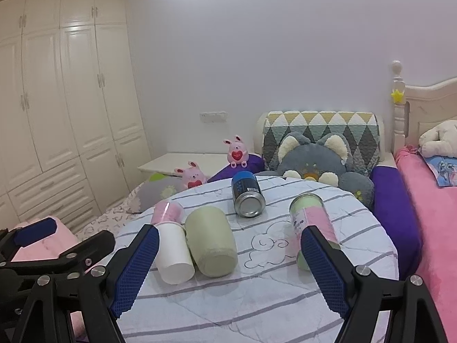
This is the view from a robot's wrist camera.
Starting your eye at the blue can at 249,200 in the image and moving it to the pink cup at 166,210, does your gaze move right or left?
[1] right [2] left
[2] left
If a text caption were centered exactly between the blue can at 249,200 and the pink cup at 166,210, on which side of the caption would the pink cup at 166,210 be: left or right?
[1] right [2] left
[2] left
